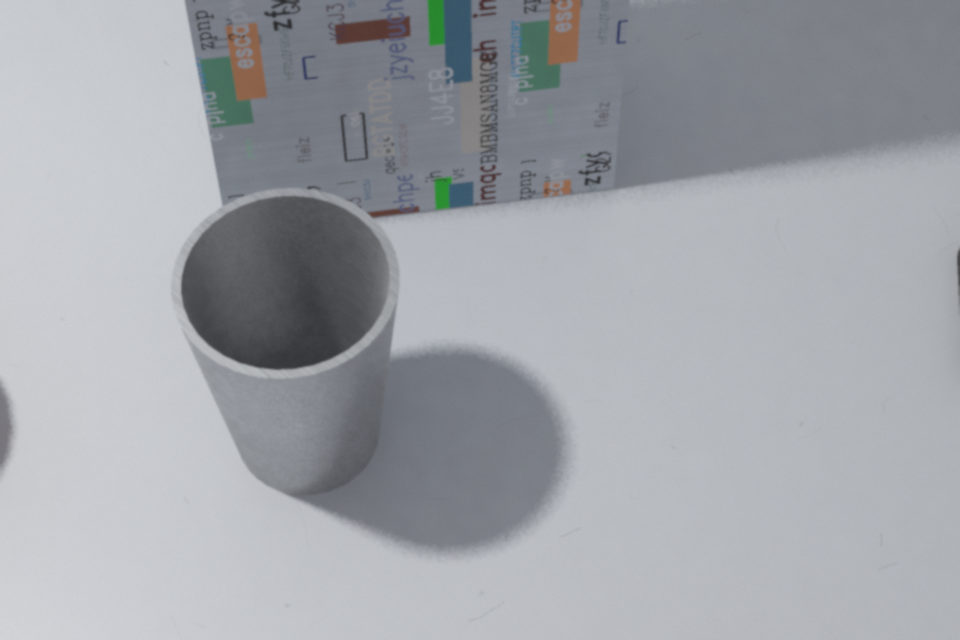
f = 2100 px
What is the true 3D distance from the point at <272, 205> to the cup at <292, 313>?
2.1 inches
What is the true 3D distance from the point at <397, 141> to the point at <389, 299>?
4.3 inches
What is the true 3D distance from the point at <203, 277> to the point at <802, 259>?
8.8 inches
